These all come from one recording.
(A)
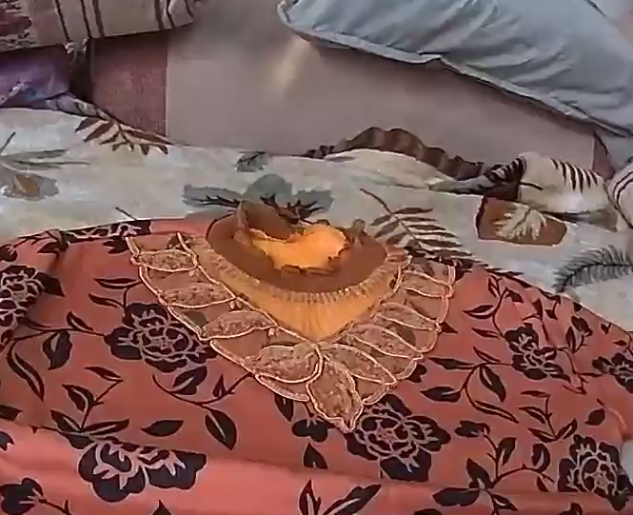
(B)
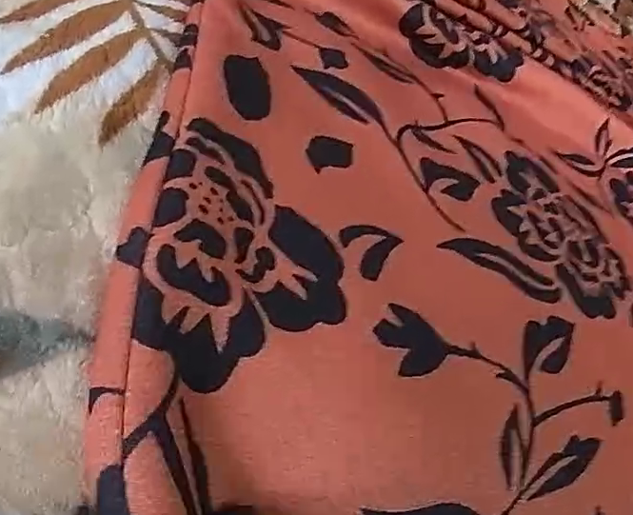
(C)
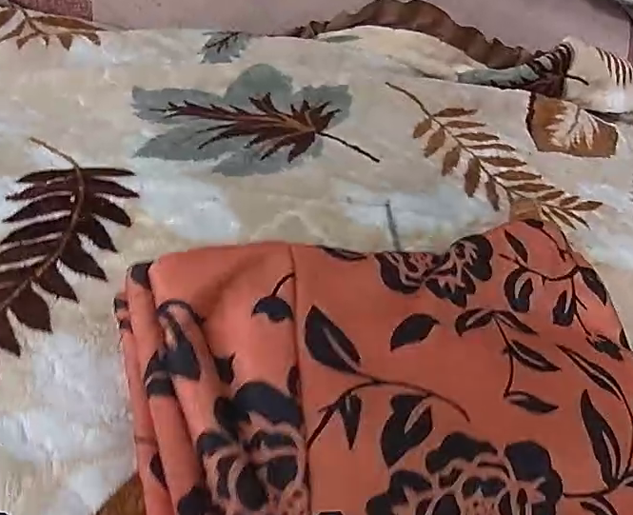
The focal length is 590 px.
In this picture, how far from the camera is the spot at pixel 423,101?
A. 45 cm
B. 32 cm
A
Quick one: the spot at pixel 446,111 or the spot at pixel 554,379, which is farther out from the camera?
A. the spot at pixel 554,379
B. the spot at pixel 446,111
B
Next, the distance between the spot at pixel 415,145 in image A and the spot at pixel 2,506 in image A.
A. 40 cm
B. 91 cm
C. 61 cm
C
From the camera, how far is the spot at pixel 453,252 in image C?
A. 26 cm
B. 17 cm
A
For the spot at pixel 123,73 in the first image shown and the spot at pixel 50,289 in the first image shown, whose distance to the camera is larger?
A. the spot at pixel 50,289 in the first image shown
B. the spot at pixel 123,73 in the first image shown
B
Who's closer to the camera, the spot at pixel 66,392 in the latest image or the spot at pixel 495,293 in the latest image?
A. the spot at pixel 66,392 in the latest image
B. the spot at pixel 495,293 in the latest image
A
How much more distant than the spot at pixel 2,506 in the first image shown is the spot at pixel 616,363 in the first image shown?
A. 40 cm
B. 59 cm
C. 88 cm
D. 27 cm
D
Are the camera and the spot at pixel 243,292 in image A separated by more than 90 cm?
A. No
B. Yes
A
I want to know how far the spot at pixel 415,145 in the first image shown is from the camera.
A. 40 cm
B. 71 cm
B
